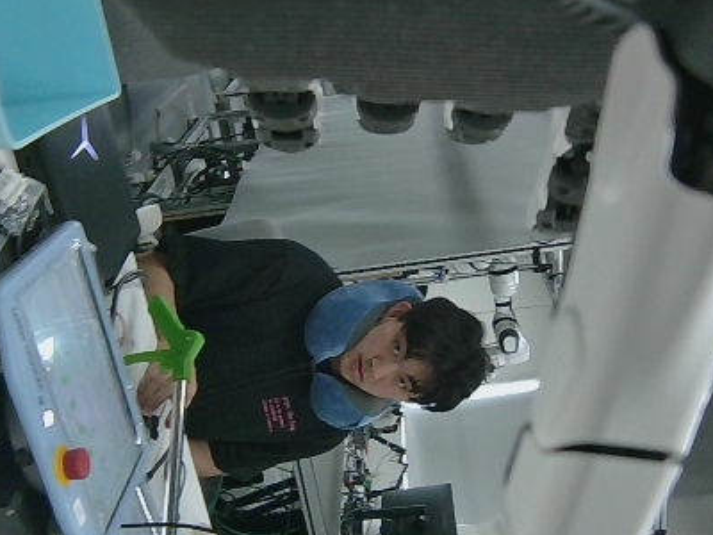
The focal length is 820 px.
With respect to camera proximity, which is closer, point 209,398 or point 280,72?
point 280,72

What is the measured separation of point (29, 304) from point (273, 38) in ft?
2.304

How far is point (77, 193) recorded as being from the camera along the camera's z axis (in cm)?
103.3

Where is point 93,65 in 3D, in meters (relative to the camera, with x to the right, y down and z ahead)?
(-0.218, -0.168, 0.706)

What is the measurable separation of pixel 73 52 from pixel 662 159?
69.5cm

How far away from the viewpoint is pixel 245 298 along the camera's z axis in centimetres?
152.4

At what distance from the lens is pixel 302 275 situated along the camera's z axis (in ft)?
5.149

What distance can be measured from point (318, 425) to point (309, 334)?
0.651 feet

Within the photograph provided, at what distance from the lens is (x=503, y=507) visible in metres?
0.125

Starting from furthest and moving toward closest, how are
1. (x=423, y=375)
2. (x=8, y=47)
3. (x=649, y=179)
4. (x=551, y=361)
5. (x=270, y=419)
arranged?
(x=270, y=419), (x=423, y=375), (x=8, y=47), (x=551, y=361), (x=649, y=179)

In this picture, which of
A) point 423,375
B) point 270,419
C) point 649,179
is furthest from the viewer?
point 270,419

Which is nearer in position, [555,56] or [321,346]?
[555,56]

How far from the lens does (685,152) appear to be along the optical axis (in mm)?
82

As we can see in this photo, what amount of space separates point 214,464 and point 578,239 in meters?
1.599

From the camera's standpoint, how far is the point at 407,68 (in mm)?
96

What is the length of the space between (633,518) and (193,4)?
0.283 feet

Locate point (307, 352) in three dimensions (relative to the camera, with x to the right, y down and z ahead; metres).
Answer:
(-0.091, 0.158, 1.534)

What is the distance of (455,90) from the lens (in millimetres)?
100

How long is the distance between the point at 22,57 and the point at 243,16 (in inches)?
27.15

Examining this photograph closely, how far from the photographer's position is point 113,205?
114.9 cm

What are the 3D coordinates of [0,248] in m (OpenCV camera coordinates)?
(-0.322, -0.016, 0.765)

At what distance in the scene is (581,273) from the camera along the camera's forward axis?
0.098 m

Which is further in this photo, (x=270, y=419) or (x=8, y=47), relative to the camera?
(x=270, y=419)
